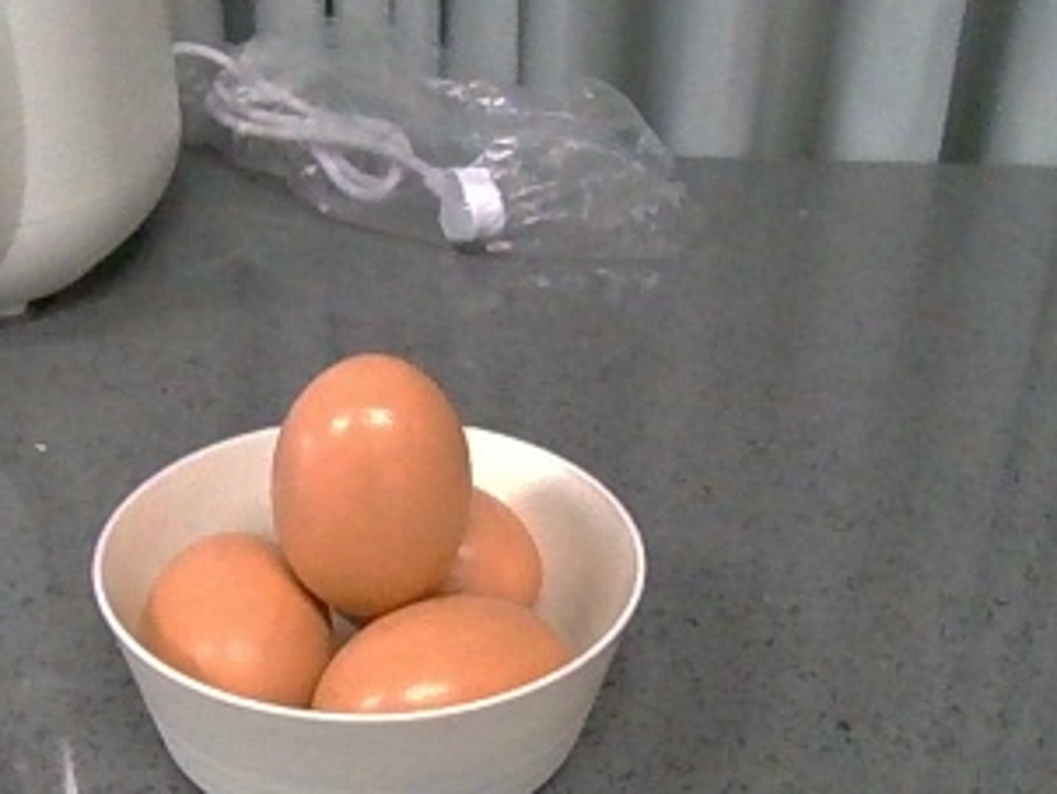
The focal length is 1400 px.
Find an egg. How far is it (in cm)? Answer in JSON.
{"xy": [372, 452], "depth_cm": 28.3}
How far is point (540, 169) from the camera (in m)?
0.580
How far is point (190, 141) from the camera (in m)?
0.711
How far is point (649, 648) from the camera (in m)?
0.350
